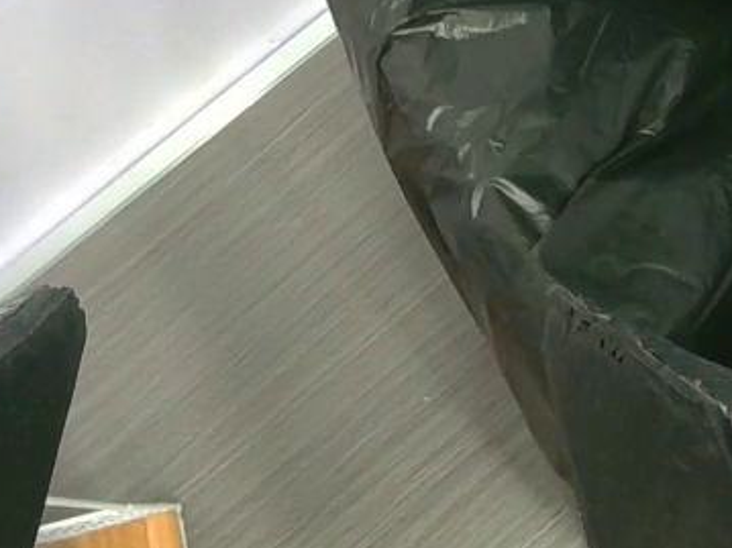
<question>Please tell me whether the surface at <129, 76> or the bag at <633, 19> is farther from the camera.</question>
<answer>Looks like the surface at <129, 76>.</answer>
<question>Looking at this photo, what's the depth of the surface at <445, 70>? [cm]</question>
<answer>The camera is 21.0 centimeters from the surface at <445, 70>.</answer>
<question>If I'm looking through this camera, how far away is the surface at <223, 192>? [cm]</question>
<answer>The depth is 60.5 centimeters.</answer>
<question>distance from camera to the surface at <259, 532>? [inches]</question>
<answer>Its depth is about 20.9 inches.</answer>
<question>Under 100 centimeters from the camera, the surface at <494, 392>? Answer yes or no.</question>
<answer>Yes.</answer>
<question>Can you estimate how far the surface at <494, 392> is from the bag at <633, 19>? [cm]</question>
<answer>roughly 32.5 centimeters</answer>
